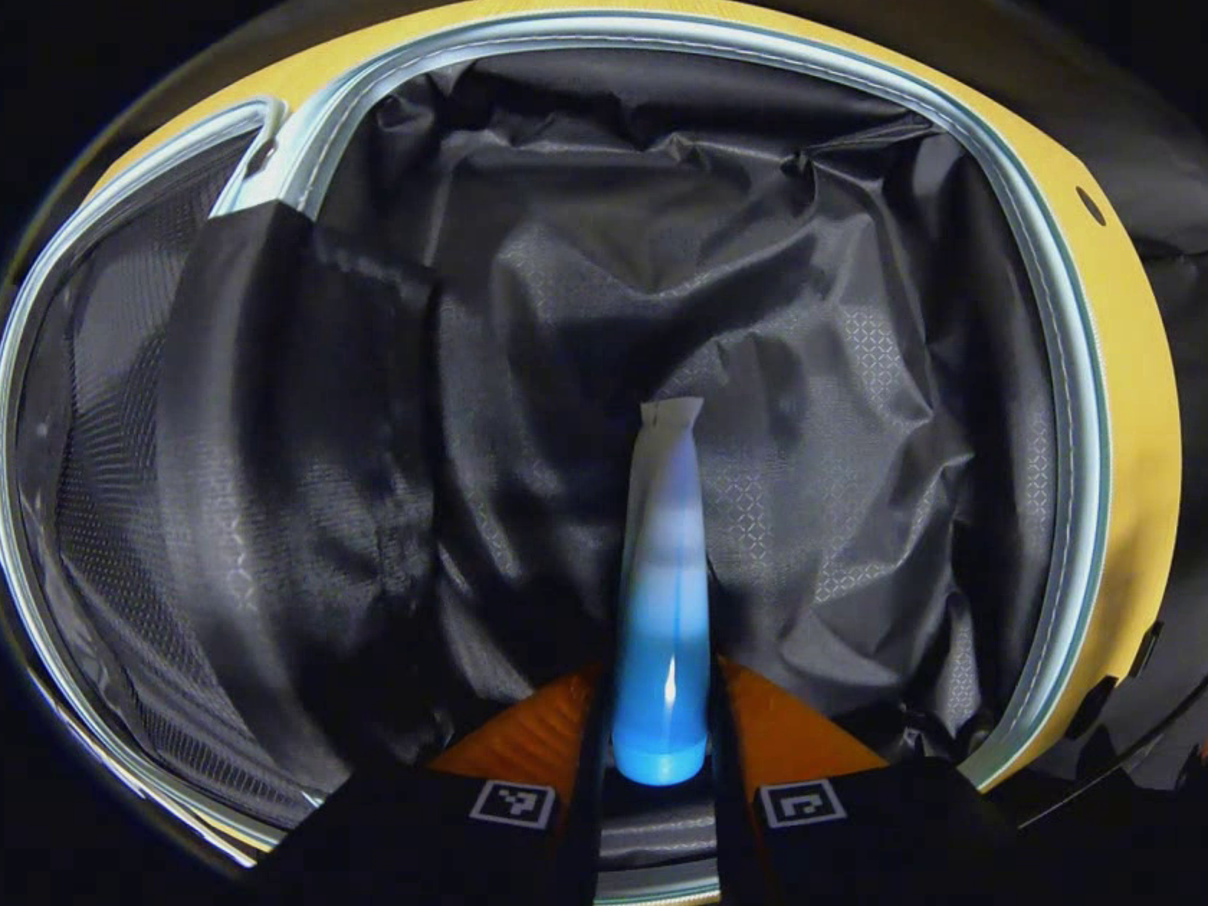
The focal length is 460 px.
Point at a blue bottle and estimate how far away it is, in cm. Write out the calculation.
Location: (662, 679)
Edges: (621, 589), (706, 593)
Size in pixels = √((706 - 621)² + (593 - 589)²) = 85 px
Actual size ≈ 2.2 cm
Depth = focal length · actual size / size in pixels = 460 · 2.2 / 85 = 11.9 cm
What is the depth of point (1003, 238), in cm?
11.7
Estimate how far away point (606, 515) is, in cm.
13.5
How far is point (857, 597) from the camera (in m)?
0.160
